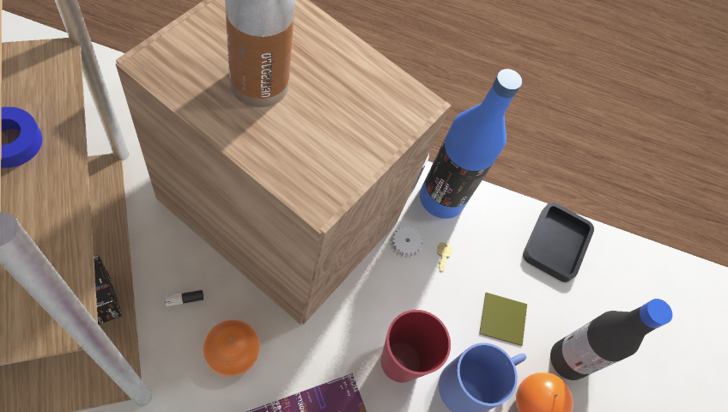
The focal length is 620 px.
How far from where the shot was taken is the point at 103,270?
0.796 metres

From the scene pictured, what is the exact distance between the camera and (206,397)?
810 mm

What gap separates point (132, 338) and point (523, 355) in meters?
0.515

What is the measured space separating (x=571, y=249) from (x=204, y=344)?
1.894ft

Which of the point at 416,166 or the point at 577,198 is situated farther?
the point at 577,198

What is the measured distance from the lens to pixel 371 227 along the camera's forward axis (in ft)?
2.619

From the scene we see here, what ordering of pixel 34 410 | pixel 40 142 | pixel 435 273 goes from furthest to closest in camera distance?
pixel 435 273, pixel 34 410, pixel 40 142

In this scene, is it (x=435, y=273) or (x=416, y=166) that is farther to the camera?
(x=435, y=273)

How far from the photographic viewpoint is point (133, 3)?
2.141 meters

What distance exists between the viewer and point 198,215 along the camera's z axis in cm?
83.7

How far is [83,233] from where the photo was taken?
616 mm

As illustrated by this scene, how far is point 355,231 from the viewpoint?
0.729 metres

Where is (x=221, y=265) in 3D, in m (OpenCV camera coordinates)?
(-0.203, 0.085, 0.894)

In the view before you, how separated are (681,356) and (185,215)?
761 mm

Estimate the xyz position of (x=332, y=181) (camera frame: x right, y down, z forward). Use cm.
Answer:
(-3.2, -2.5, 63.1)

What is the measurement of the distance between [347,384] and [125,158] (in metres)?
0.472

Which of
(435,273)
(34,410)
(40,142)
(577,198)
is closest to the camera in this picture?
(40,142)

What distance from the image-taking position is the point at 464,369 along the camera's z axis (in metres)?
0.875

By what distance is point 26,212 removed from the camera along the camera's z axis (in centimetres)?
61.7

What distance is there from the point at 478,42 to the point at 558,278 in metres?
1.524

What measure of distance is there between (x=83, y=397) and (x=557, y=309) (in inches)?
26.33

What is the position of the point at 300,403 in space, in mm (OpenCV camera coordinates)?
(-83, 256, 807)
